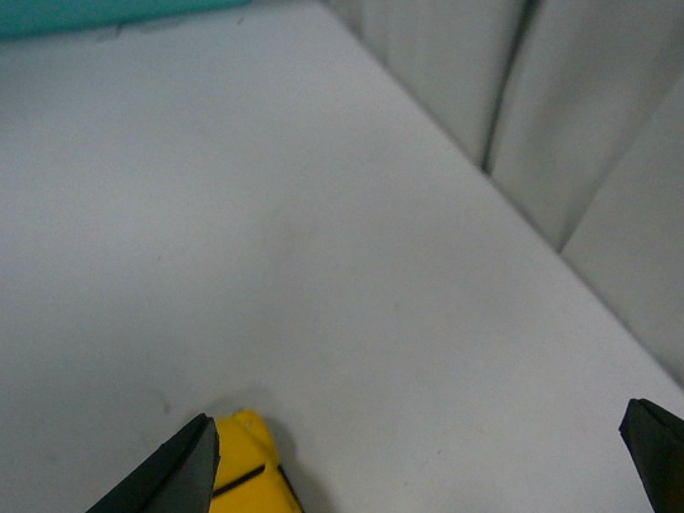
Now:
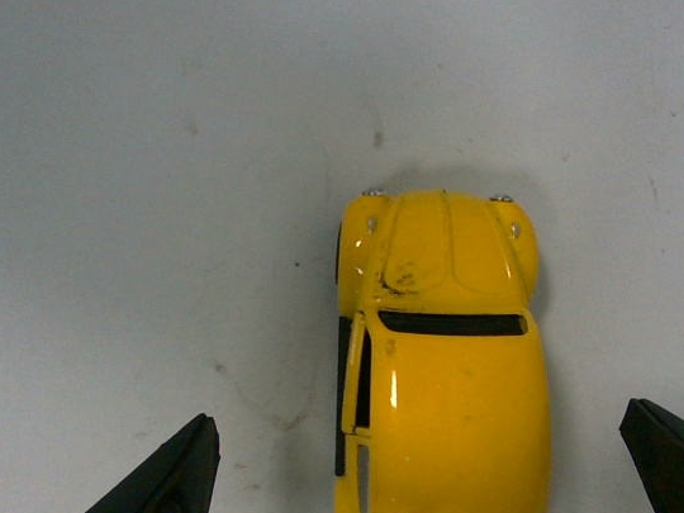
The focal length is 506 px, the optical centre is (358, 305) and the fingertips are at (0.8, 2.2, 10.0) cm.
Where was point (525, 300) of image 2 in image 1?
[267, 454]
